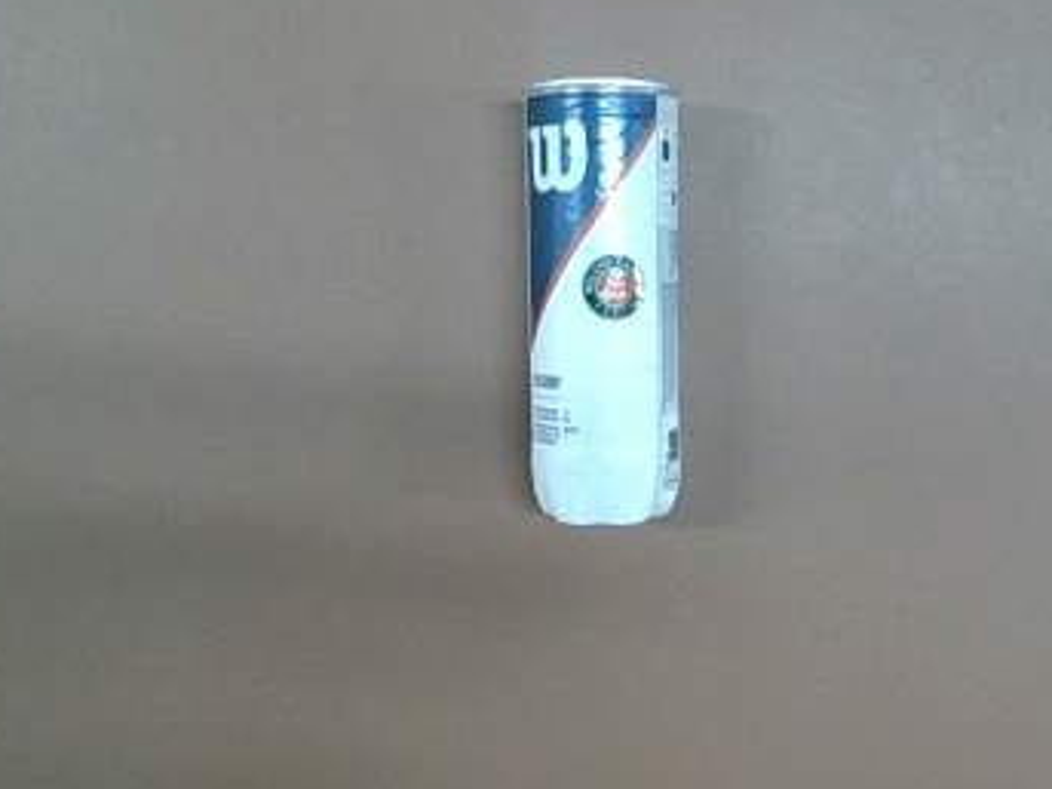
Can I get the width of the can located at (602, 136) in mm?

70 mm

What's the real length of the can located at (602, 136), longest dimension in mm?

208 mm

From this vantage point, how far off is the can located at (602, 136) in mm?

540 mm

